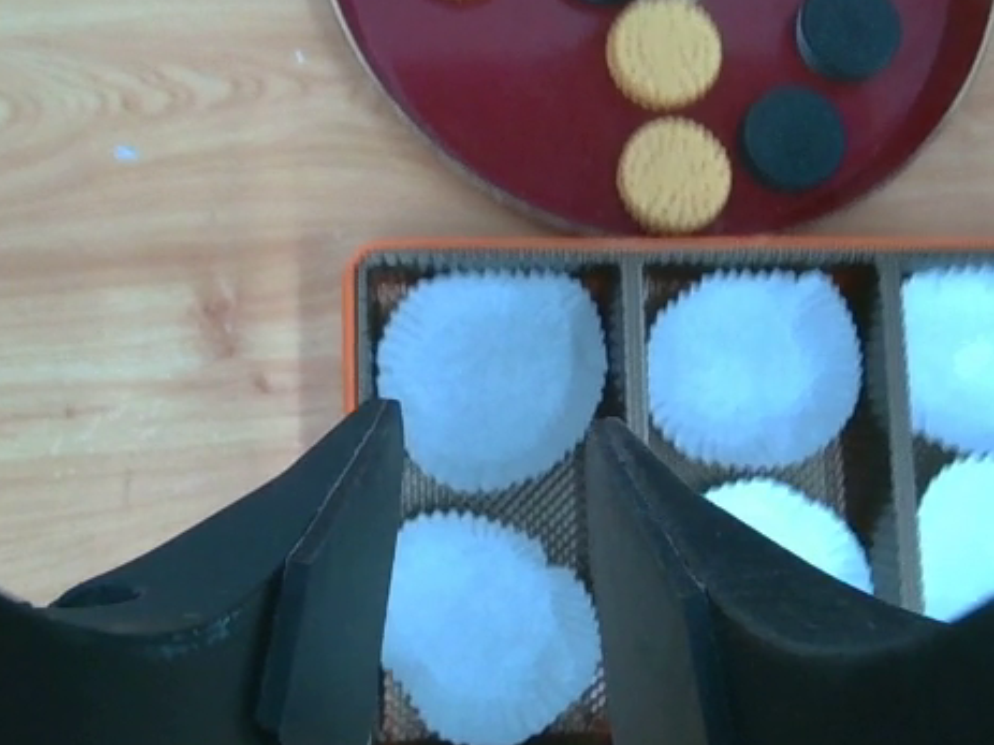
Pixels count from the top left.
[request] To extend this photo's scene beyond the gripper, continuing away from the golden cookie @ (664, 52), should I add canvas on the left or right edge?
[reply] Left
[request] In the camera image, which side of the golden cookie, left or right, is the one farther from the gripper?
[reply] Right
